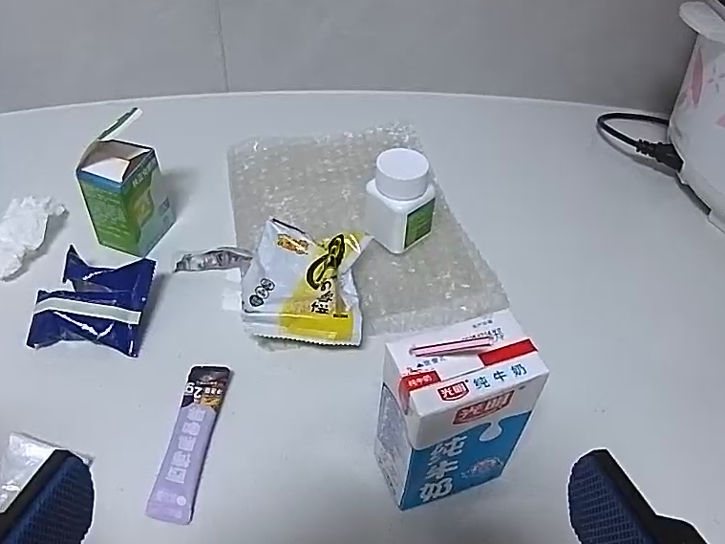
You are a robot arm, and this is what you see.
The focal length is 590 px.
> Which horizontal direction does the milk carton at (458, 424) take toward the yellow snack wrapper at (308, 291) in this image, right or left?
left
> If the robot picked up the milk carton at (458, 424) and carried it over to the blue wrapper at (87, 312), would it move up or down in the image?
up
> The green carton at (124, 199) doesn't move, so does the milk carton at (458, 424) have to travel farther from the camera or closer to the camera to get to it?
farther
> Look at the milk carton at (458, 424). Is the yellow snack wrapper at (308, 291) farther from the camera than that, or closer?
farther
> Which side of the image would the yellow snack wrapper at (308, 291) move toward on its way to the blue wrapper at (87, 312), the left or the right?
left
> With the milk carton at (458, 424) as the goal, is the required motion of the green carton at (124, 199) to the left or to the right in the image?
right
> If the robot picked up the milk carton at (458, 424) and set it down at the blue wrapper at (87, 312), would the object move farther from the camera or closer to the camera?
farther
> Is the yellow snack wrapper at (308, 291) narrow enough to fit in a gripper that opens to 6 inches? Return a boolean.
true
